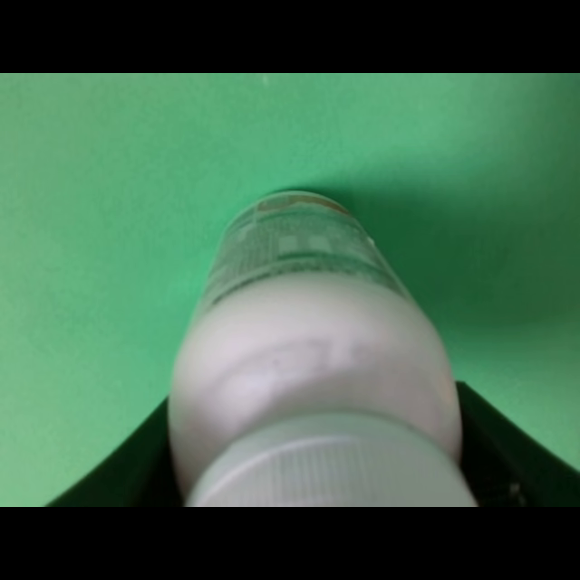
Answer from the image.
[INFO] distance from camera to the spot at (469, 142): 202 mm.
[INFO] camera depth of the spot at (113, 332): 219 mm.
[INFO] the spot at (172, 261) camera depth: 210 mm.
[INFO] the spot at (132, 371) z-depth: 225 mm.
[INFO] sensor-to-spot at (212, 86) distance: 192 mm.
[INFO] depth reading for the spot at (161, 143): 196 mm.
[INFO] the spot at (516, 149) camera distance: 203 mm.
